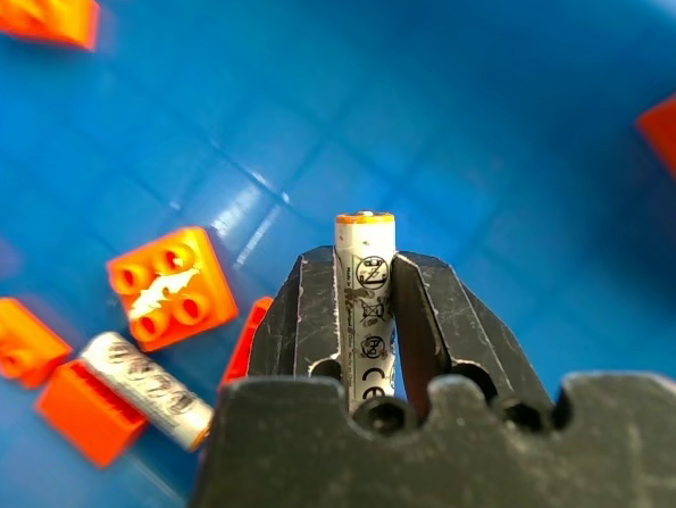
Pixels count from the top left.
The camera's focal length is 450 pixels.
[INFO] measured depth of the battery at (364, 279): 11 centimeters.
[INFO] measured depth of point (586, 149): 13 centimeters.
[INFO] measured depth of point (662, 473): 5 centimeters.
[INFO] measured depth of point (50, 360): 16 centimeters.
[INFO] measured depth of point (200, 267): 14 centimeters.
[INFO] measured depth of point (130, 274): 15 centimeters.
